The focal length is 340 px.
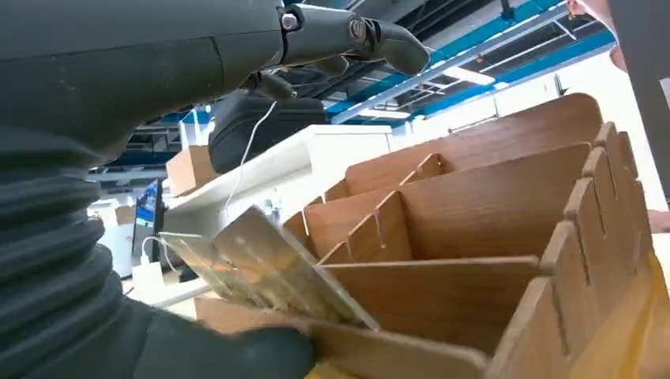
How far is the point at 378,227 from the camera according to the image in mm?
188

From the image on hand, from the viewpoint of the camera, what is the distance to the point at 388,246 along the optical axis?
191mm

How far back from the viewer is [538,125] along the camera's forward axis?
17.6 cm

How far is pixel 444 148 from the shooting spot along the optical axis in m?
0.221

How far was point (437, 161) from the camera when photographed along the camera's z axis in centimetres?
22.5

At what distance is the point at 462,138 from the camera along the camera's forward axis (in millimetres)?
210

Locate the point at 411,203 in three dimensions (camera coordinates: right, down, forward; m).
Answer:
(0.038, 0.004, 0.190)

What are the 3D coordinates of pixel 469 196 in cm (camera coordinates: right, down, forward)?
(6.1, 0.0, 16.3)

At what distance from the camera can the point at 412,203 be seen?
7.47 inches

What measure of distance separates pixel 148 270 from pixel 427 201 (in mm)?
568

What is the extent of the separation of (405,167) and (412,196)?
66 mm

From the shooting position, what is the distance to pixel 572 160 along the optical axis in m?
0.128

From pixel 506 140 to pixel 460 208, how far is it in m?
0.054

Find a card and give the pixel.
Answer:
(261,272)

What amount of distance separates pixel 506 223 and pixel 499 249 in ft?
0.044
